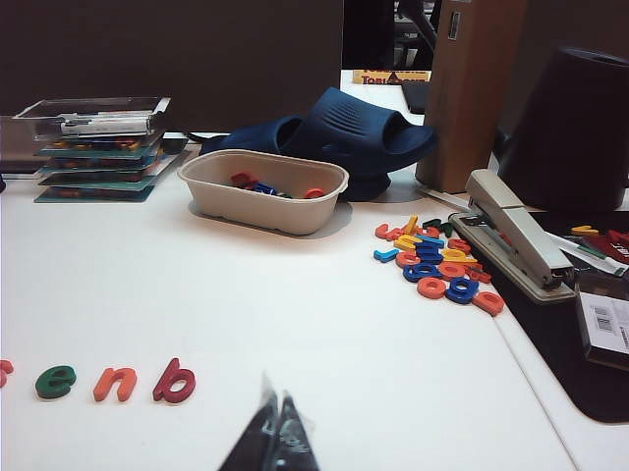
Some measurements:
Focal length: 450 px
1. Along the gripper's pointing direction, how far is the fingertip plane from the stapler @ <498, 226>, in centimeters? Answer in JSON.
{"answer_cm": 30.9}
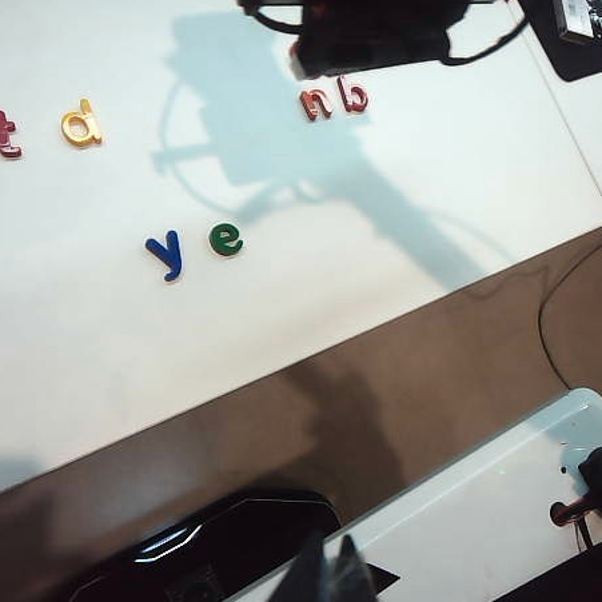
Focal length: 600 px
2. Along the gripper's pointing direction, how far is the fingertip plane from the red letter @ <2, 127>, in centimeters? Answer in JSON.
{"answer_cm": 34.3}
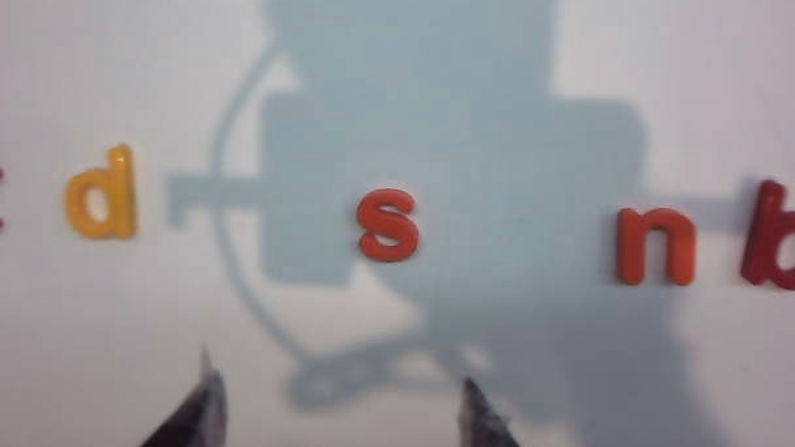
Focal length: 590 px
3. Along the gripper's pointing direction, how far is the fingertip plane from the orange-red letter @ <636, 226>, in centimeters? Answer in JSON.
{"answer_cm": 8.6}
